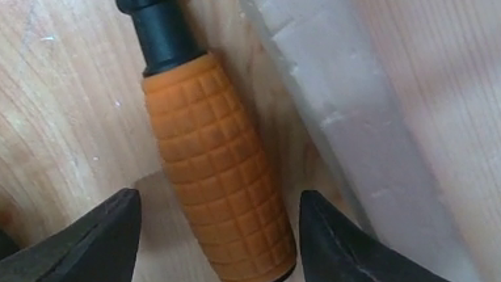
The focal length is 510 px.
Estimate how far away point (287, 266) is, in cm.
13.5
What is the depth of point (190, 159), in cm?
12.6
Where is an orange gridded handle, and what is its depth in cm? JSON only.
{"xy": [215, 165], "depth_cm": 12.5}
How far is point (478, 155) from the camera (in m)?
0.150
